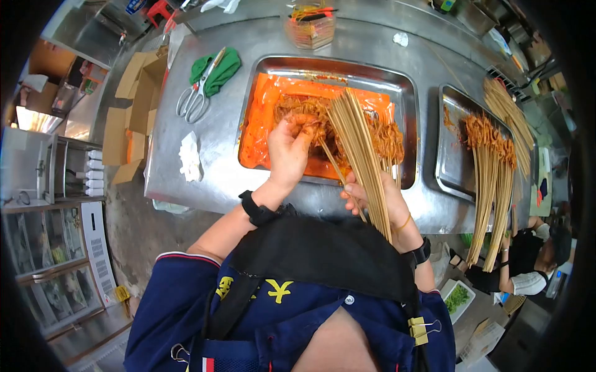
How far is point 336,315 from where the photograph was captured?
0.512 feet

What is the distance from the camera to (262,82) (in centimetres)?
39.8

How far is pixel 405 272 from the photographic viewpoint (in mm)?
193

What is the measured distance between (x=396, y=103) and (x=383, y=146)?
153 millimetres

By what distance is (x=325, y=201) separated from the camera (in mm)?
393

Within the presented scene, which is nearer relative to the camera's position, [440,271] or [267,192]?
[267,192]

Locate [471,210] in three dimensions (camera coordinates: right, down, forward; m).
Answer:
(0.489, 0.072, 0.343)

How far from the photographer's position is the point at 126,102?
48.26 inches

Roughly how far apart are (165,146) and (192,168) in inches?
5.32

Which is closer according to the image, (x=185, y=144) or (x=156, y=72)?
(x=185, y=144)

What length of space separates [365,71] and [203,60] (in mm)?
430

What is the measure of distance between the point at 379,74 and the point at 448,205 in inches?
14.64

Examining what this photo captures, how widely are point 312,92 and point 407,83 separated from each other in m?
0.242

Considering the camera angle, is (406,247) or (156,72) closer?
(406,247)

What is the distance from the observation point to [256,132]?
403 mm

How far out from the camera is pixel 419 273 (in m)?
0.248

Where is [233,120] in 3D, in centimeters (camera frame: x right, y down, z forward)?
(-14.1, -15.5, 43.2)

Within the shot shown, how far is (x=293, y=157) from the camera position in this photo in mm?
269

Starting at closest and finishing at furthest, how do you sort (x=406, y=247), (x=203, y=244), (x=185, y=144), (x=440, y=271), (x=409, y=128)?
(x=406, y=247)
(x=203, y=244)
(x=409, y=128)
(x=185, y=144)
(x=440, y=271)

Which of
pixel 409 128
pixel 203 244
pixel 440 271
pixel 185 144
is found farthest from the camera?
pixel 440 271

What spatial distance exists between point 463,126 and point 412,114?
215mm

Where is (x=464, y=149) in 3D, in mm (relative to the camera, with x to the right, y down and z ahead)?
(480, -97, 361)

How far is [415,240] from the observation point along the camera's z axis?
25.0 centimetres
